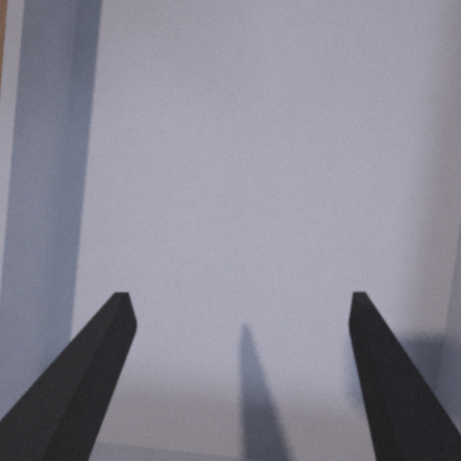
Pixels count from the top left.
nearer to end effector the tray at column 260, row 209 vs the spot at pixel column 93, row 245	tray at column 260, row 209
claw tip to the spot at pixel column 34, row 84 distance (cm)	15.0
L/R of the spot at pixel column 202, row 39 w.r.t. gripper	left
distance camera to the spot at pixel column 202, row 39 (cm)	20.6
